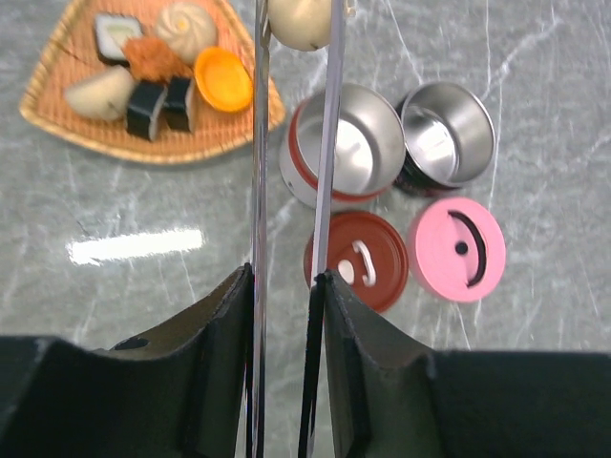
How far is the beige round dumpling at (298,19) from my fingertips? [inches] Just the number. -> 4.1
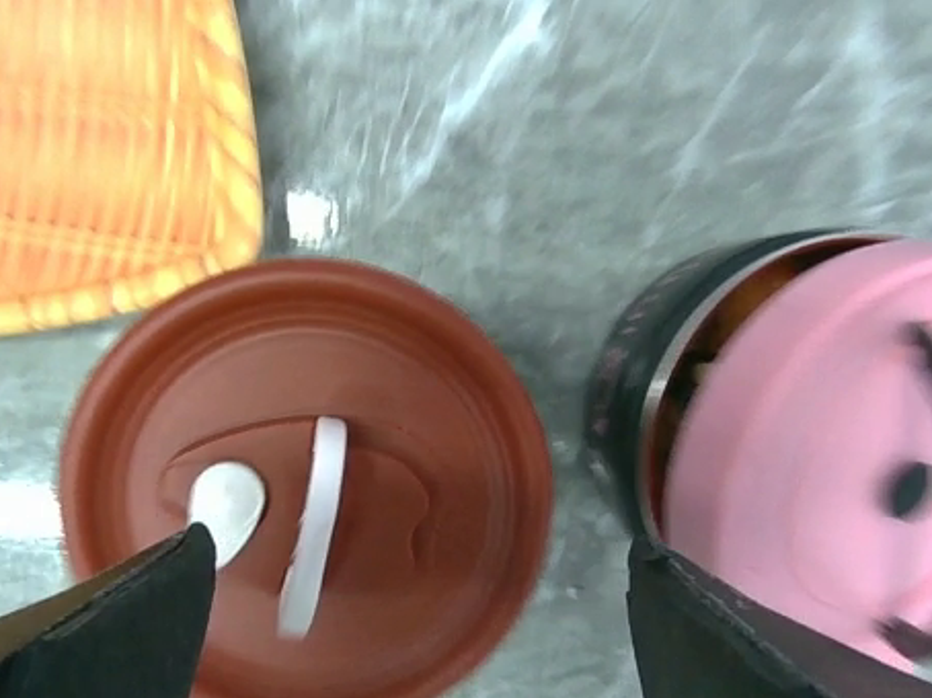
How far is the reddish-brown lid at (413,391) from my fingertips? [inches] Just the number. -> 1.9
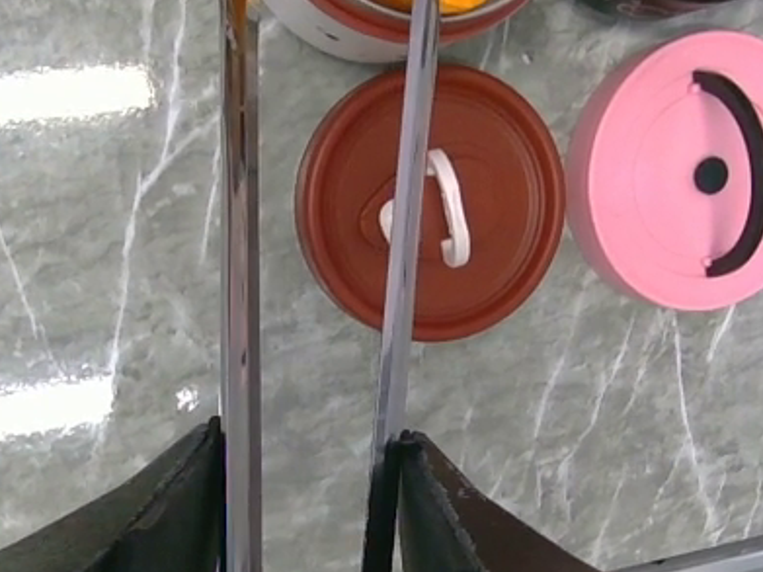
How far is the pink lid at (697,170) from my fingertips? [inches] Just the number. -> 10.5
